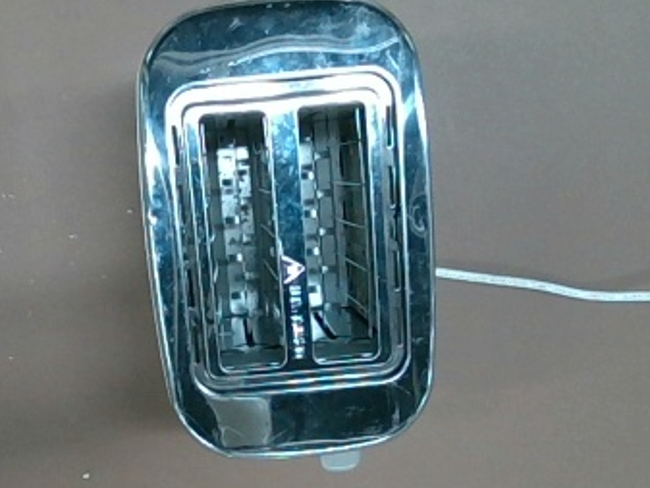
**Question:** Give me the depth of the point at x=114, y=469. I need it in cm.
**Answer:** 58.0 centimetres

**Question:** Checking: how far is the point at x=184, y=87 from my camera right now in cm?
**Answer:** 38.3 centimetres

**Question:** Estimate the camera's range to the point at x=498, y=244. I need it in cm.
**Answer:** 60.3 centimetres

**Question:** the camera and the point at x=97, y=438 more than 36 centimetres apart? (yes/no)
**Answer:** yes

